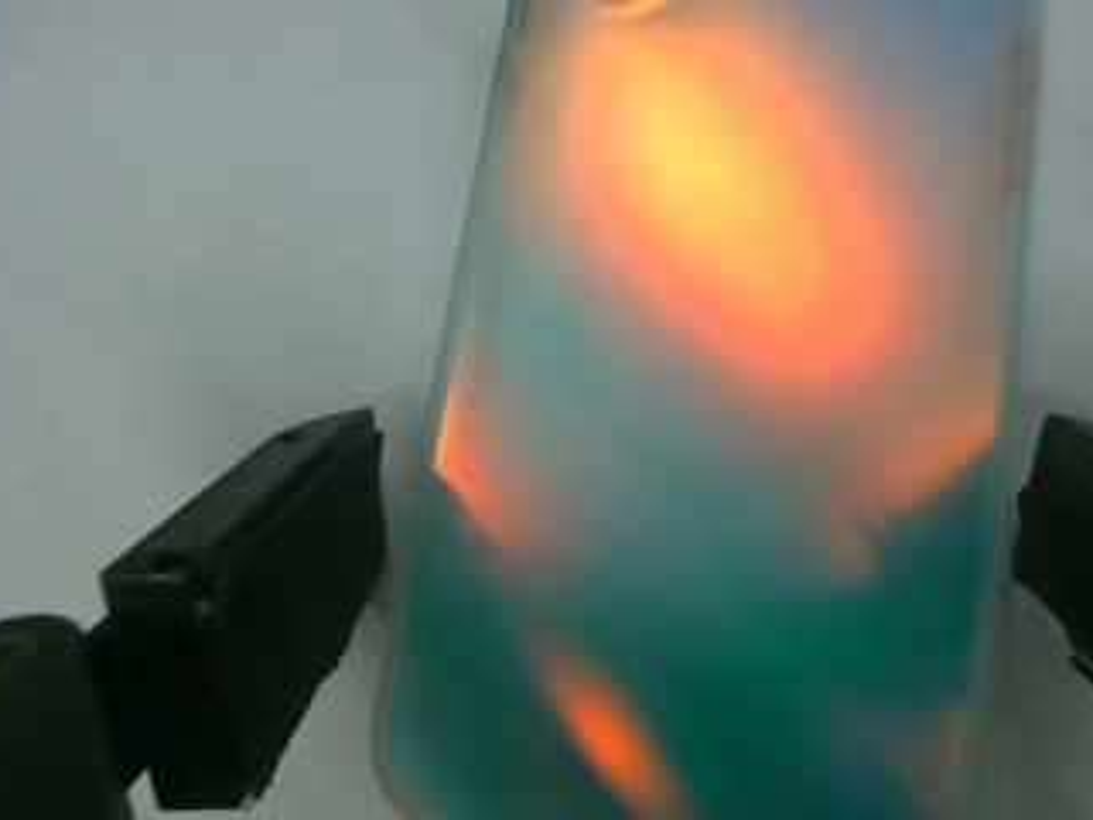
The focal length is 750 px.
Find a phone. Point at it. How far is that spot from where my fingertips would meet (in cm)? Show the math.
Where the fingertips would meet: pixel (682, 451), depth ≈ 11.2 cm
Phone: pixel (718, 425), depth ≈ 10.4 cm
Ahead = object depth − fingertip depth = 10.4 − 11.2 = -0.8 cm
Right of the fingertips ≈ 0.5 cm
Down from the fingertips ≈ -0.4 cm
Distance = √(ahead² + right² + down²) = √((-0.8)² + 0.5² + (-0.4)²) = 1.0 cm
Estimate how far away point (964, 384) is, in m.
0.105
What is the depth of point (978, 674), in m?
0.100
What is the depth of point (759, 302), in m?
0.107
